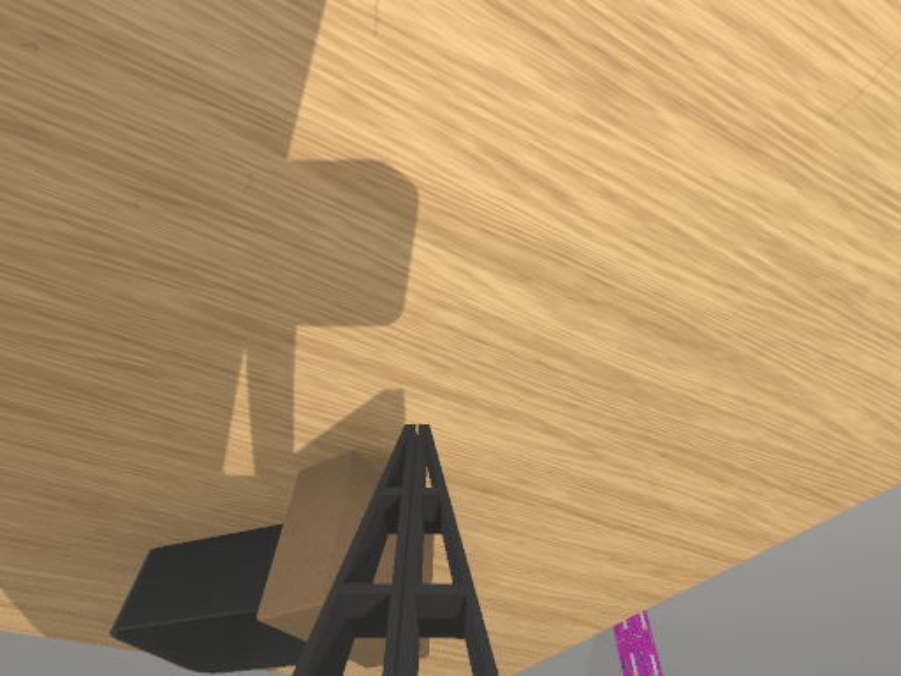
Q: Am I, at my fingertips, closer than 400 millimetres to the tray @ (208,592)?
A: yes
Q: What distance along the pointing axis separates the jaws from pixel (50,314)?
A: roughly 37 millimetres
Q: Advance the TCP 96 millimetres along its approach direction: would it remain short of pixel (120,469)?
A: no
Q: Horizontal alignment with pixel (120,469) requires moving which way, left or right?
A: left
